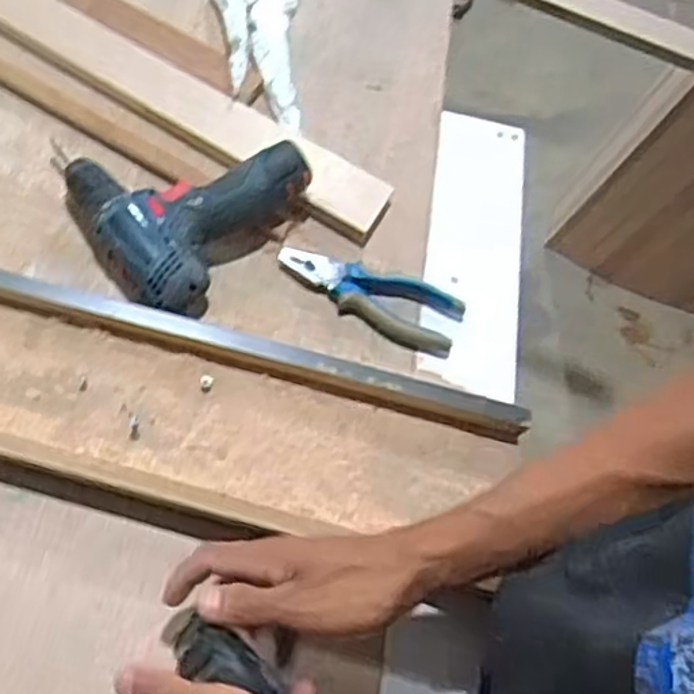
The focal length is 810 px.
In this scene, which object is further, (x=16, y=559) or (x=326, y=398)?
(x=326, y=398)

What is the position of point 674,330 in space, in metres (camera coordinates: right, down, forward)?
(0.596, -0.049, 1.686)

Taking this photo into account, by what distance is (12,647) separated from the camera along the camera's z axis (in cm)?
56.5

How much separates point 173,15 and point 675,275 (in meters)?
1.198

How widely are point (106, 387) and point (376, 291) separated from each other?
0.244 m

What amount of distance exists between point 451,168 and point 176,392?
14.83 inches

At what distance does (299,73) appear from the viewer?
78.3 centimetres

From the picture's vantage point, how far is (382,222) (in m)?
0.743

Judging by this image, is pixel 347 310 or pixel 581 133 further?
pixel 581 133

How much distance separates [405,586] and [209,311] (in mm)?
285

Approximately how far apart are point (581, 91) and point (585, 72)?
0.173 ft

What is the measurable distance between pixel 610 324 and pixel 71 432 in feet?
4.229

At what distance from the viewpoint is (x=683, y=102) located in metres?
1.356

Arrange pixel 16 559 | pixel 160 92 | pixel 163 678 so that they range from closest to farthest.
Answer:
pixel 163 678 < pixel 16 559 < pixel 160 92

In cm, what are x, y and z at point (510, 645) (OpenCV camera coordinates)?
(7.3, 13.9, 44.0)

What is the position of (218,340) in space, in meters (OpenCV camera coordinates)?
(-0.103, -0.007, 0.635)

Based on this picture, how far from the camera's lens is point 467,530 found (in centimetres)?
51.0

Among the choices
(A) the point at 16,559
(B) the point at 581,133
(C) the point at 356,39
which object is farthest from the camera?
(B) the point at 581,133

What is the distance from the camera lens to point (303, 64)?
79.3 cm

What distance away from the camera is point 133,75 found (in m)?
0.736

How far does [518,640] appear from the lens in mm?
433

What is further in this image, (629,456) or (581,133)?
(581,133)

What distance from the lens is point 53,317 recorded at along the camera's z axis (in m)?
0.631
